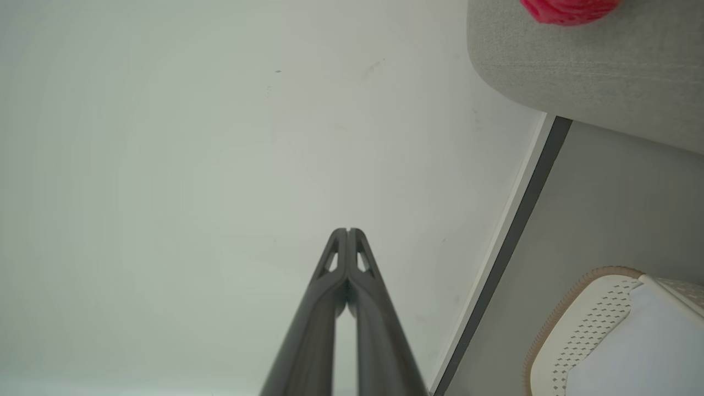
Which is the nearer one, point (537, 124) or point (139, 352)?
point (537, 124)

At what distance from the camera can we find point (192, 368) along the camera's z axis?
84.3 cm

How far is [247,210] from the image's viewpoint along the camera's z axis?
59.8cm

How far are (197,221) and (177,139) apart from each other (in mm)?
185

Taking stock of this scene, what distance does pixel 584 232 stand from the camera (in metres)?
0.514

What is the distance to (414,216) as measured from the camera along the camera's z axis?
24.55 inches

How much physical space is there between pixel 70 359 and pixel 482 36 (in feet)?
4.338

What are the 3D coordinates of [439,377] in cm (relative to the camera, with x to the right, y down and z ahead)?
(30.8, 54.0, 90.6)

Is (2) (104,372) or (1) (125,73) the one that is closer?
(1) (125,73)

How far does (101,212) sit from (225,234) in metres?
0.272

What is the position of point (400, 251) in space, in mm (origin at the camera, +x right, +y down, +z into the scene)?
(124, 75, 665)

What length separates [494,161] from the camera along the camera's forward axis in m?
0.571

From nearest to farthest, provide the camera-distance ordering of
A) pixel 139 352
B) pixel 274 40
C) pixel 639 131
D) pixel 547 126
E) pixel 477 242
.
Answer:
pixel 639 131
pixel 274 40
pixel 547 126
pixel 477 242
pixel 139 352

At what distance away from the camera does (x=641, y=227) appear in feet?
1.349

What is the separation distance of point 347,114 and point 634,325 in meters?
0.566

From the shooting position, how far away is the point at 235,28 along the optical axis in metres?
0.440

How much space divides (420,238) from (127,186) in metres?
0.663

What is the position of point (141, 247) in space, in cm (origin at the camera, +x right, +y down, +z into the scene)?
(-50.0, 6.4, 62.9)

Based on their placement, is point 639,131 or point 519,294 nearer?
point 639,131

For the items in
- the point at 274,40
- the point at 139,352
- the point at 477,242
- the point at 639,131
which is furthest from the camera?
the point at 139,352

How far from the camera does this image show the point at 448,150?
55.5 cm

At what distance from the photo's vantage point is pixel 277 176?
56.5 centimetres

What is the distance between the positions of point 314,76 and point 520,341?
77.6 centimetres
